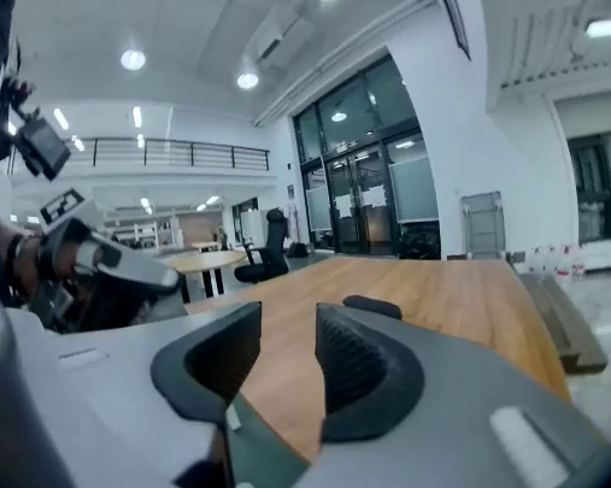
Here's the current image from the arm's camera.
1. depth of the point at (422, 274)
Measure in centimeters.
~70.4 centimeters
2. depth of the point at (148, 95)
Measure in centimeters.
~246.7 centimeters
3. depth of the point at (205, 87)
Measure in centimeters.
~303.9 centimeters
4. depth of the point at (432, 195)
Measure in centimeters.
~292.0 centimeters
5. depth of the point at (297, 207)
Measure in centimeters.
~482.3 centimeters
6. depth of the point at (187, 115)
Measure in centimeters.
~340.2 centimeters
